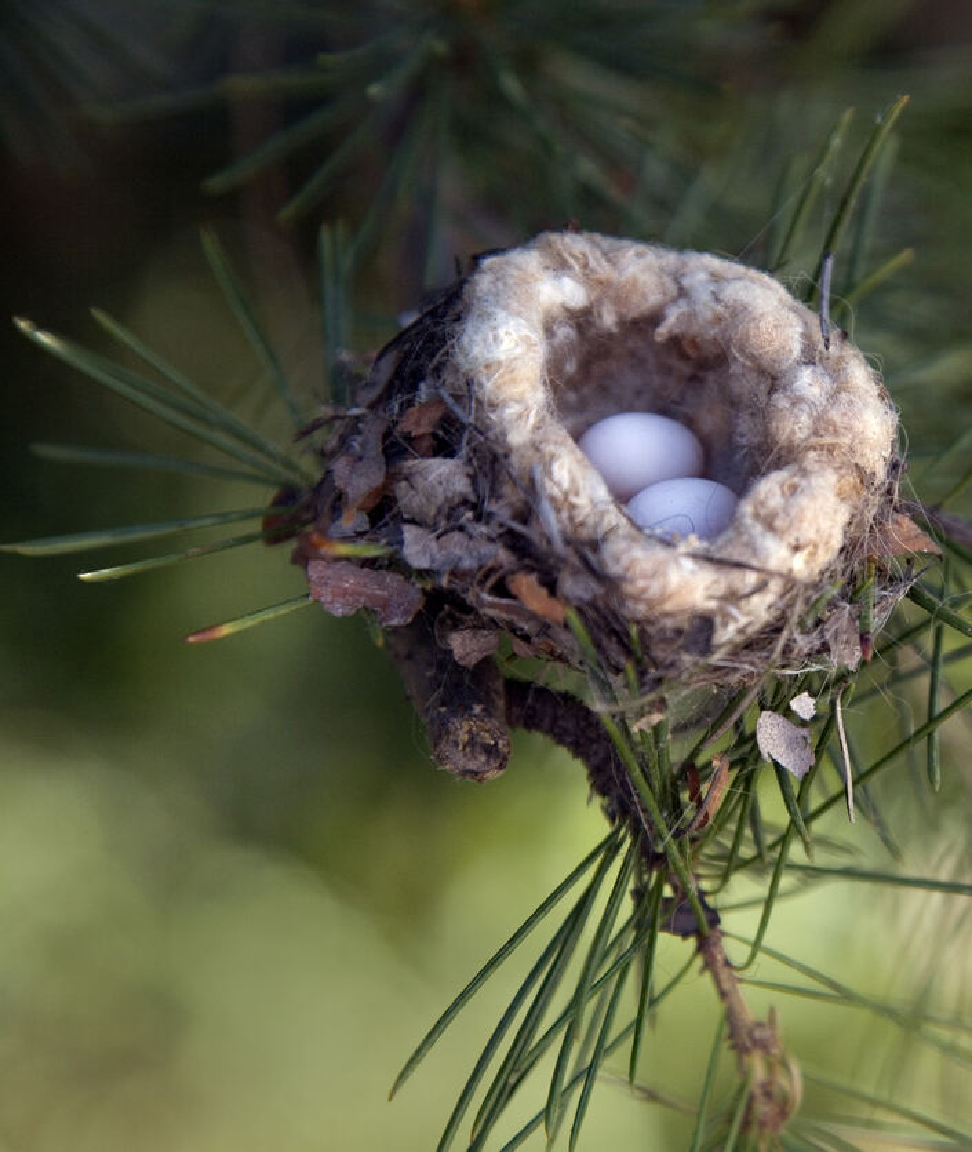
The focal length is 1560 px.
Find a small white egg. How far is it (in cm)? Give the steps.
Pixel: (640, 451)
Edge pixels: (578, 447), (702, 454)
Apparent span = √((702 − 578)² + (454 − 447)²) = 124 px
Actual span ≈ 1.3 cm
Distance from the camera = focal length × actual span ÷ apparent span = 1560 × 1.3 ÷ 124 = 16.4 cm
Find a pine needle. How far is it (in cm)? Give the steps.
Pixel: (248, 320)
Edge pixels: (203, 229), (299, 426)
Apparent span = √((299 − 203)² + (426 − 229)²) = 219 px
Actual span ≈ 2.2 cm
Distance from the camera = focal length × actual span ÷ apparent span = 1560 × 2.2 ÷ 219 = 15.7 cm
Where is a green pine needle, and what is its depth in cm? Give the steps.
Pixel: (499, 959)
Edge pixels: (389, 1097), (615, 830)
Apparent span = √((615 − 389)² + (1097 − 830)²) = 350 px
Actual span ≈ 3.0 cm
Distance from the camera = focal length × actual span ÷ apparent span = 1560 × 3.0 ÷ 350 = 13.4 cm
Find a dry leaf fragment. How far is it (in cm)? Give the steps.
Pixel: (363, 591)
Edge pixels: (308, 576), (421, 607)
Apparent span = √((421 − 308)² + (607 − 576)²) = 117 px
Actual span ≈ 1.0 cm
Distance from the camera = focal length × actual span ÷ apparent span = 1560 × 1.0 ÷ 117 = 13.3 cm
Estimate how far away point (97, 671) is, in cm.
21.2
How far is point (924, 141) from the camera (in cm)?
20.0
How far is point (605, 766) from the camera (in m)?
0.138
